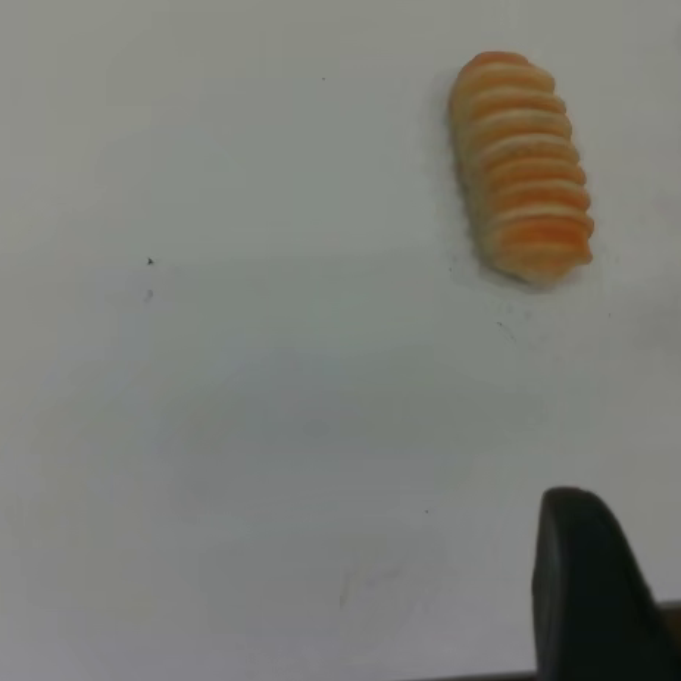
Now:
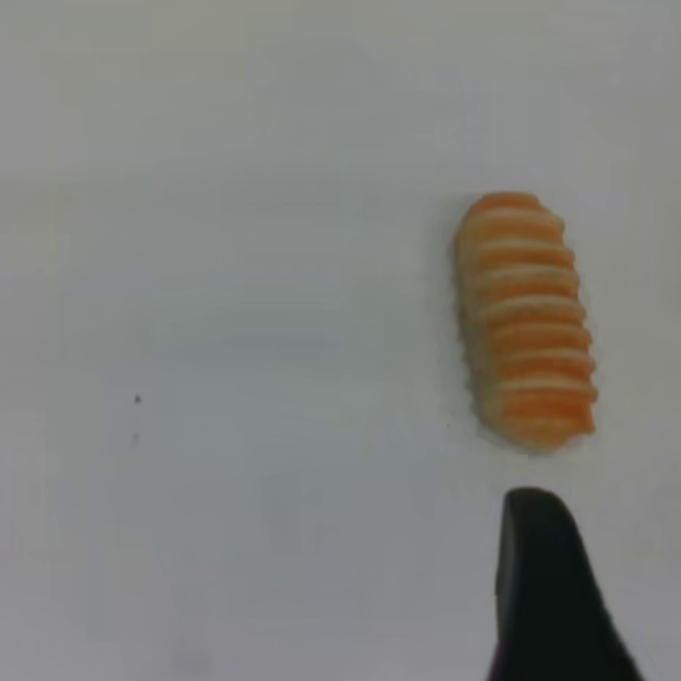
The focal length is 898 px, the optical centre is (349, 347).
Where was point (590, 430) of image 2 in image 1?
[588, 259]
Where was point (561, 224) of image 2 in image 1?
[551, 79]
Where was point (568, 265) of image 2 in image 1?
[560, 113]
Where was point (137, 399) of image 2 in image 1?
[150, 259]
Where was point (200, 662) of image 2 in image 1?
[222, 485]
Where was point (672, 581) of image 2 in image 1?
[677, 396]
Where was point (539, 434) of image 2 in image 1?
[538, 261]
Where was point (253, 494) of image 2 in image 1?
[266, 338]
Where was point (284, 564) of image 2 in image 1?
[299, 397]
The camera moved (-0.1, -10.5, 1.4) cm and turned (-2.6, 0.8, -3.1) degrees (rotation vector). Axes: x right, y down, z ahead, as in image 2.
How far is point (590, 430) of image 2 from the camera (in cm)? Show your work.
In image 1: (588, 259)
Lens distortion: small
Corrected for the turn = (588, 259) rotated by (2.6, -0.8, 3.1) degrees = (581, 231)
Shift in y = 231 - 430 = -199 px
Pixels from centre = 231 - 347 = -116 px
Depth = (focal length * move down - pixels from centre * move ahead) / shift = (898 * (-10.5) - (-116) * 1.4) / (-199) = (-9429 - (-162.4)) / (-199) = -9266.6 / (-199) = 46.6 cm
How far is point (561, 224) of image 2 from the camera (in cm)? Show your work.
In image 1: (551, 79)
Lens distortion: small
Corrected for the turn = (551, 79) rotated by (2.6, -0.8, 3.1) degrees = (556, 46)
Shift in y = 46 - 224 = -178 px
Pixels from centre = 46 - 347 = -301 px
Depth = (focal length * move down - pixels from centre * move ahead) / shift = (898 * (-10.5) - (-301) * 1.4) / (-178) = (-9429 - (-421.4)) / (-178) = -9007.6 / (-178) = 50.6 cm
